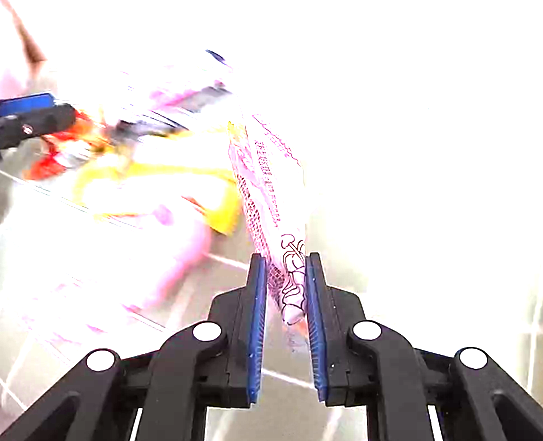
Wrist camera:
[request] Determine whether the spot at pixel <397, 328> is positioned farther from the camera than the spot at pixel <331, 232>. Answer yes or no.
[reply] No.
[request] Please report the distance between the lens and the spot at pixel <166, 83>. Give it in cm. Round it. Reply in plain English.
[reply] Maybe 25 centimetres.
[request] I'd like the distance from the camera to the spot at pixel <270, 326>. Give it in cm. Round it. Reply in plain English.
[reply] Roughly 17 centimetres from the viewpoint.
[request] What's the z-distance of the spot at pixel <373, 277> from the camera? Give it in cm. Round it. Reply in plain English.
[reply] Somewhere near 18 centimetres.
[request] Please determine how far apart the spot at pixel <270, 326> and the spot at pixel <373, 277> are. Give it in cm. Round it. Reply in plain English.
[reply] Roughly 6 centimetres in a straight line.
